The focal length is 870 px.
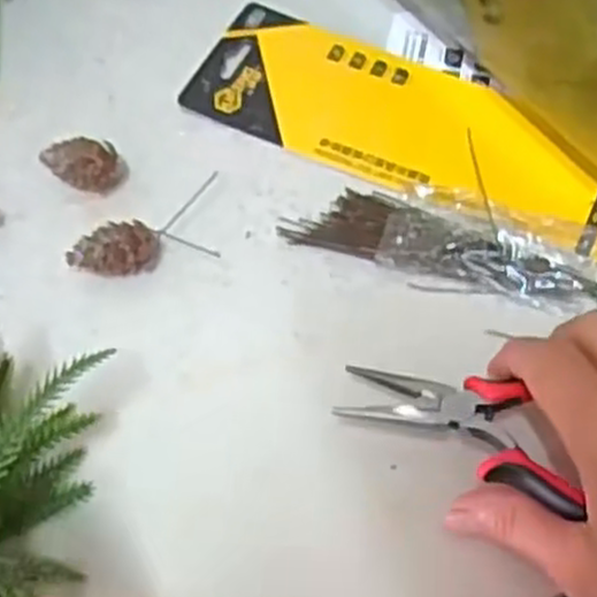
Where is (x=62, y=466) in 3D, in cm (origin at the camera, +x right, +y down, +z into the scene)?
(-8.8, 6.3, 33.4)

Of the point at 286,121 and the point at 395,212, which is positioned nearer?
the point at 395,212

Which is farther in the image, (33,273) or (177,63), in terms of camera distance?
(177,63)

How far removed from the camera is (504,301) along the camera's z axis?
1.192 feet

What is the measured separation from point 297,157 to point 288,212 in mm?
32

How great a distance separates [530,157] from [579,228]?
0.05 metres

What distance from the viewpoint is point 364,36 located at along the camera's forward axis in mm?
446

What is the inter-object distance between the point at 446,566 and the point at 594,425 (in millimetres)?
81

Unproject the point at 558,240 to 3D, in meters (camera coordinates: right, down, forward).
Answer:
(0.113, -0.025, 0.371)

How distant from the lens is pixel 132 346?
365mm

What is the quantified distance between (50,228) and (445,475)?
8.13 inches

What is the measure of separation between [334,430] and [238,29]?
221mm

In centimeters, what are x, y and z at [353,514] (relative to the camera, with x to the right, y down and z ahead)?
(2.1, 8.1, 32.3)

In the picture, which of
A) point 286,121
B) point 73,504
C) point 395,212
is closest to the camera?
point 73,504

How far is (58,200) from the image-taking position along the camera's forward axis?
16.01 inches

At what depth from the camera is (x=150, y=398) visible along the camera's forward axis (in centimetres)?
35.4

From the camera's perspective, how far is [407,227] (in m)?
0.38

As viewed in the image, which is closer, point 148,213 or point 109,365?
point 109,365

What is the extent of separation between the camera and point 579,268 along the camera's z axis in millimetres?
364

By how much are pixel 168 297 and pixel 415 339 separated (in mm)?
107

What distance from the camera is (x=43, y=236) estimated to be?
0.40 m

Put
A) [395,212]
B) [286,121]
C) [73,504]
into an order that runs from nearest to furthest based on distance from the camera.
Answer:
[73,504] → [395,212] → [286,121]

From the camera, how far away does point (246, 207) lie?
397 mm
